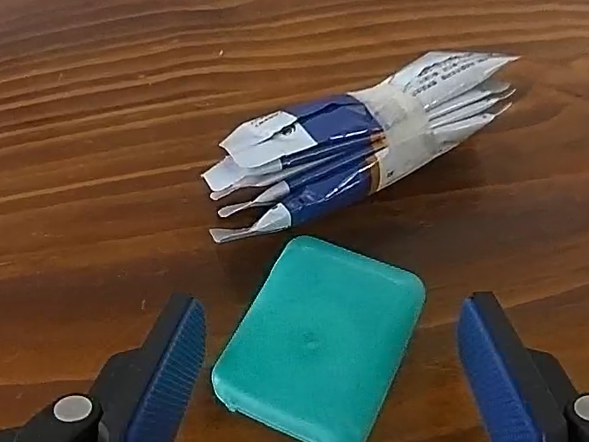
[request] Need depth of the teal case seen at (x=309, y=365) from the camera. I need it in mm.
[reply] Close to 119 millimetres.
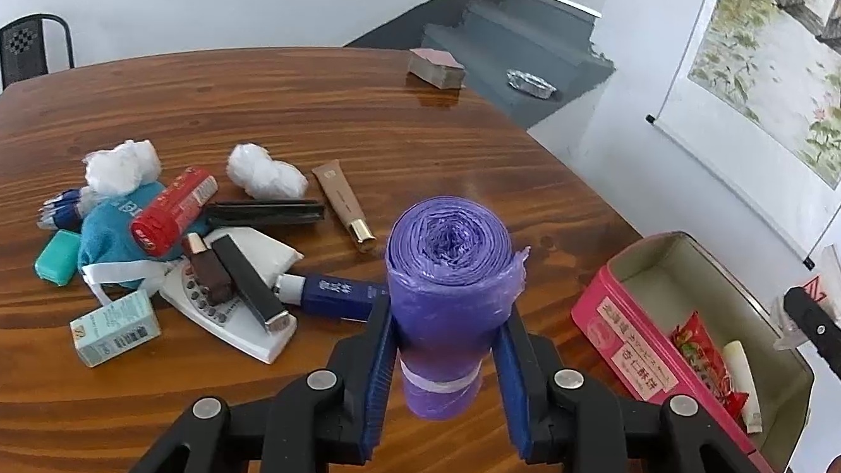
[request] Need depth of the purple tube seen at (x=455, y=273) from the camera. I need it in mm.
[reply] Close to 91 millimetres.
